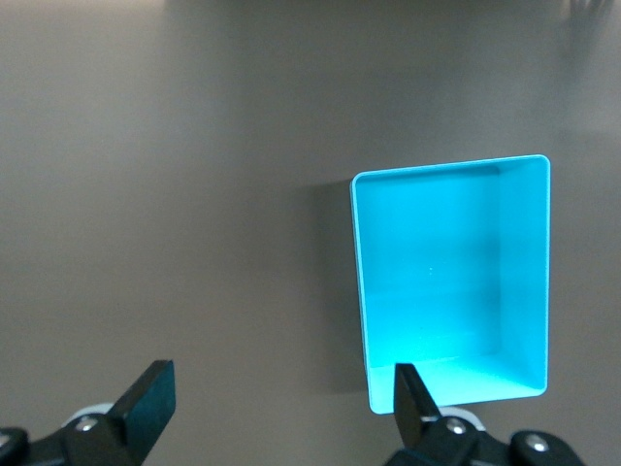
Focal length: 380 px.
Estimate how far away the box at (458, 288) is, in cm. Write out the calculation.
Real size ~ 32.0 cm
Endpoints: (448, 164), (469, 403)
Size in pixels = sqrt((469 - 448)**2 + (403 - 164)**2) = 240 px
Distance = focal length * real size / size in pixels = 380 * 32.0 / 240 = 50.7 cm
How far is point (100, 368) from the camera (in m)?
0.562
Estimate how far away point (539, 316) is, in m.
0.479
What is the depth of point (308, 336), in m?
0.562
